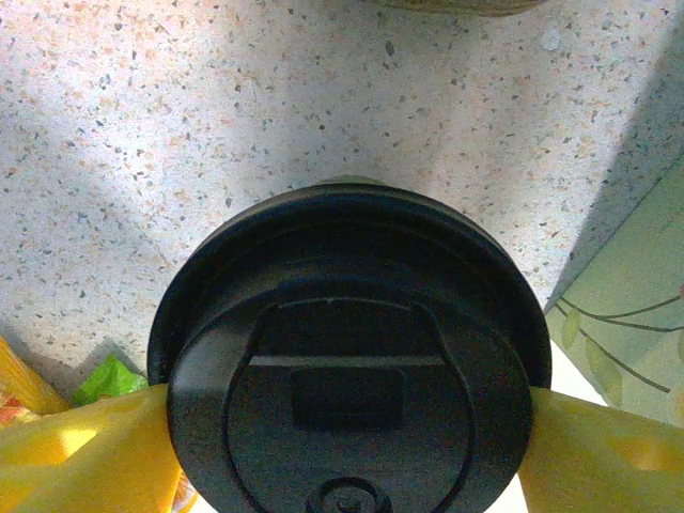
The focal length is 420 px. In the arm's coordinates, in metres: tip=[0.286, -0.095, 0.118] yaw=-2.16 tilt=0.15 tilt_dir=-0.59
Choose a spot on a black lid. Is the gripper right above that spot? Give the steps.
Black lid: at (350, 337)
Going straight down, the gripper lands at: (347, 408)
Offset right in the picture: about 0.001 m
Offset up in the picture: about 0.024 m
Picture right, in the arm's axes = (cos(yaw), sin(yaw)) = (cos(-2.16), sin(-2.16)) = (-0.556, -0.831)
Picture up, in the arm's axes = (-sin(yaw), cos(yaw)) = (0.831, -0.556)
Move = offset right * picture right + offset up * picture up = 0.001 * (-0.556, -0.831) + 0.024 * (0.831, -0.556) = (0.019, -0.014) m
Goal = tip + move = (0.286, -0.095) + (0.019, -0.014) = (0.305, -0.109) m
Length of the move = sqrt(0.019^2 + (-0.014)^2) = 0.024 m
Lined up (within 0.02 m)? 0.024 >= 0.02, so no
